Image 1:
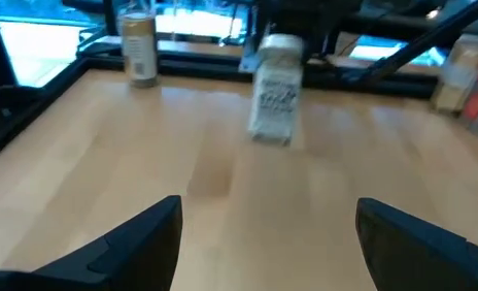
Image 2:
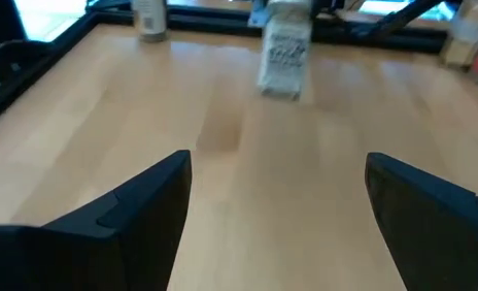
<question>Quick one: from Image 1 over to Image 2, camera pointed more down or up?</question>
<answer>down</answer>
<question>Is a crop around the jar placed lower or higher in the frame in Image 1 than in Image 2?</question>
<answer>lower</answer>
